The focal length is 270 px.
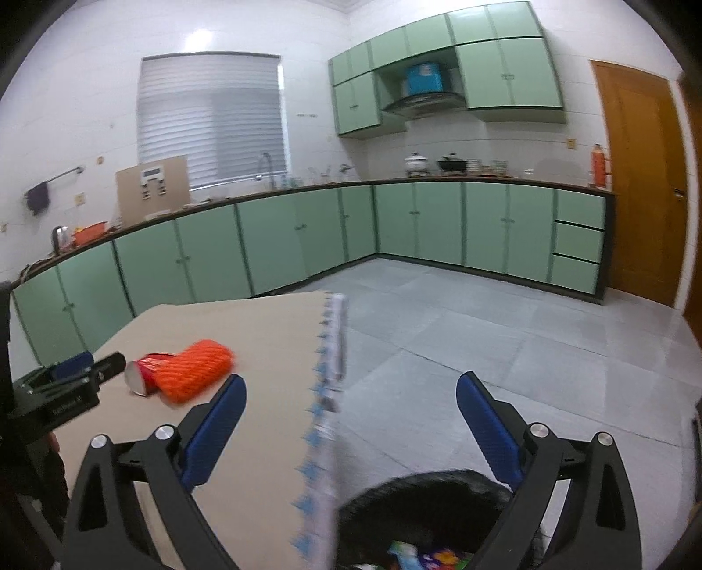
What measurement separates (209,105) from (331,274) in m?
1.92

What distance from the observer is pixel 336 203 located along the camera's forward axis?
2.19 m

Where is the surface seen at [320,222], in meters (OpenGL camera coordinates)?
(-0.246, 0.615, -2.123)

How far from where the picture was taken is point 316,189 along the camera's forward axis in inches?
79.75

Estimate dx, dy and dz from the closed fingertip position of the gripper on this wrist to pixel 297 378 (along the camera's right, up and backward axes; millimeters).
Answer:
(-66, -61, -187)

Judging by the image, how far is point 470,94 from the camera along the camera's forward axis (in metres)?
1.49

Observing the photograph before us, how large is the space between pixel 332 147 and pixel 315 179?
0.47 m

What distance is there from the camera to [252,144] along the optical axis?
2032mm

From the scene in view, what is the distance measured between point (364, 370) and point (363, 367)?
0.67 inches

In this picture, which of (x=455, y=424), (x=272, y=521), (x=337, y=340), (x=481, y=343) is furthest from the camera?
(x=481, y=343)

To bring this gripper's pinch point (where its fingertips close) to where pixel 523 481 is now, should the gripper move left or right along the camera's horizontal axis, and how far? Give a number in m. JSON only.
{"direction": "right", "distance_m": 0.042}

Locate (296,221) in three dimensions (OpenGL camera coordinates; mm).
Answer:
(-415, 586, -1968)

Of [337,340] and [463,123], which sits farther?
[463,123]

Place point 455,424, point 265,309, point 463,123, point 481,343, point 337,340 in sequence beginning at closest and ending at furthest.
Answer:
point 337,340
point 265,309
point 455,424
point 481,343
point 463,123

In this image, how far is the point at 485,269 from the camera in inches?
75.47

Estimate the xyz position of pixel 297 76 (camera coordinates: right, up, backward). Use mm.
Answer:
(-559, 2337, -2076)

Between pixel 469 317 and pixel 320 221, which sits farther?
pixel 320 221

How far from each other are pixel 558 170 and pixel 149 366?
104.36 inches

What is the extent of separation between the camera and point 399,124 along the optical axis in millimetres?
2354

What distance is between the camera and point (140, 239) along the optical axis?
1.22 meters

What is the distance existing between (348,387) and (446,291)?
3.521ft

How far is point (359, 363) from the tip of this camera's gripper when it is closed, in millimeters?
1063

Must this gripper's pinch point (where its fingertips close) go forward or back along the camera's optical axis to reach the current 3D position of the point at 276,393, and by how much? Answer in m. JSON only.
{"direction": "forward", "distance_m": 0.162}

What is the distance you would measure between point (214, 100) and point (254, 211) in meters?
1.23

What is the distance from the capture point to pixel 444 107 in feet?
6.28

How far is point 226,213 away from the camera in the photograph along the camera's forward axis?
157.7cm

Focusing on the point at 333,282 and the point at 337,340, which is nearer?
the point at 337,340
